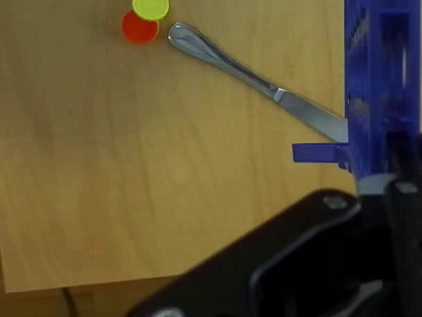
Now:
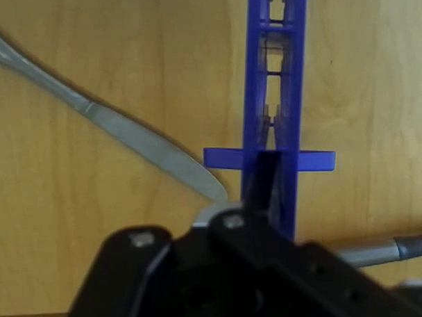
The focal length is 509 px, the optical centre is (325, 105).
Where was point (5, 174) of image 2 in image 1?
[213, 152]
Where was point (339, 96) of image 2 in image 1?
out of view
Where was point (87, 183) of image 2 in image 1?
[275, 155]
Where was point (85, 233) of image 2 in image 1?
[274, 198]
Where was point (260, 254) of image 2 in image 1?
on the gripper
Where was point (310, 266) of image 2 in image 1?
on the gripper
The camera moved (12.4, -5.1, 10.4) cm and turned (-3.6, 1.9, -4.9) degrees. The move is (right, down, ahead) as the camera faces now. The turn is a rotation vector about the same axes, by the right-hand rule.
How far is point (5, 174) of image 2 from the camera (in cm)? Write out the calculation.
Match in image 1: (213, 152)
Lens distortion: small
With the camera's turn undone = (213, 152) rotated by (3.6, -1.9, 4.9) degrees = (193, 110)
Parallax in x = 193 - 5 = 188 px
Pixels from centre = 193 - 325 = -132 px
Depth = (focal length × move right - pixels from centre × move ahead) / parallax = (509 × 12.4 - (-132) × 10.4) / 188 = (6311.6 - (-1372.8)) / 188 = 7684.4 / 188 = 40.9 cm
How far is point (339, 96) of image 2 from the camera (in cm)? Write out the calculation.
Match in image 1: out of view, so can't triangulate
Depth by eye ≈ 43.8 cm
